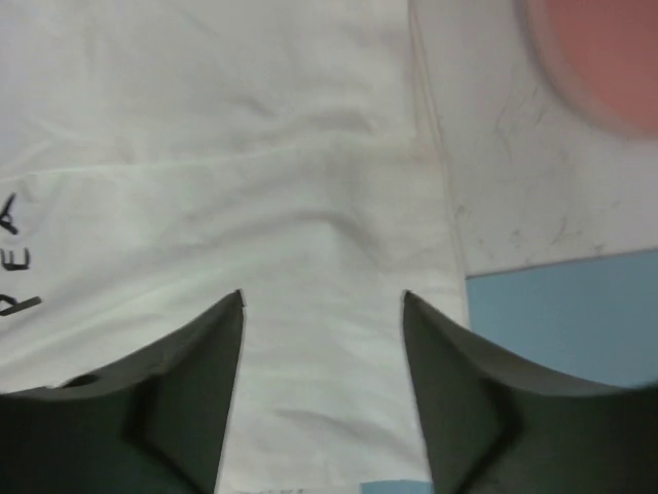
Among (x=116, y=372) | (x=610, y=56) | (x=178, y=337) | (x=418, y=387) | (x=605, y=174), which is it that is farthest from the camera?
(x=605, y=174)

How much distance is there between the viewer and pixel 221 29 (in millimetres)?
252

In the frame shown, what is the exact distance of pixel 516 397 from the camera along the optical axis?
0.200ft

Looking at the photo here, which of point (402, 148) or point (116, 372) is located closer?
point (116, 372)

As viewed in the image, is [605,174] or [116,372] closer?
[116,372]

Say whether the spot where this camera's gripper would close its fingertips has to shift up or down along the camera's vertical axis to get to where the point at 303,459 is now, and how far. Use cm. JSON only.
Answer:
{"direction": "down", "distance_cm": 12.2}

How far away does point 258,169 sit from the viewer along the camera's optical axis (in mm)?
257

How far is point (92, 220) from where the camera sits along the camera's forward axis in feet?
0.853

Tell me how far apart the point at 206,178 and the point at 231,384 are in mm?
162

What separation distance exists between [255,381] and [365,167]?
6.20 inches

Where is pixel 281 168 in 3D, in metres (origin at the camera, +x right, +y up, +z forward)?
(-0.029, 0.051, 0.257)

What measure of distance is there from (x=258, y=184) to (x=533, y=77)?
187mm

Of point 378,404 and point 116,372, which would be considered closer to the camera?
point 116,372

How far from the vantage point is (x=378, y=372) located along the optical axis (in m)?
0.265

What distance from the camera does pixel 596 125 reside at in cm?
25.4

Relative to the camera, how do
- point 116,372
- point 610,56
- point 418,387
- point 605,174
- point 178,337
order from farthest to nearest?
point 605,174 → point 610,56 → point 418,387 → point 178,337 → point 116,372

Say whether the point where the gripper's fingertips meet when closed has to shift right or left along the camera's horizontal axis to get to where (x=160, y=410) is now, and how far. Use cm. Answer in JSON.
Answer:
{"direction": "left", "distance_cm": 3.0}

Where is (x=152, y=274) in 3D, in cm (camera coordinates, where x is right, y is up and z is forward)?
(-11.4, -1.7, 26.2)

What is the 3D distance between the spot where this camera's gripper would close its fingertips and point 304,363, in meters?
0.129

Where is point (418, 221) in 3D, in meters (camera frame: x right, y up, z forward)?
(0.059, 0.017, 0.259)

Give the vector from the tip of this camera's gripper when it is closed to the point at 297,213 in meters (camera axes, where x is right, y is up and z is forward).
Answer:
(-0.017, 0.043, 0.110)

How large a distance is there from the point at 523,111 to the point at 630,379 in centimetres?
19.1

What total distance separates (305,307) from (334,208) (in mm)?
67

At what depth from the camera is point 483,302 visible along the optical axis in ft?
0.858

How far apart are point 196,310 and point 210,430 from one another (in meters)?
0.165

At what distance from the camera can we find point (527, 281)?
0.260 metres

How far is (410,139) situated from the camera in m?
0.256
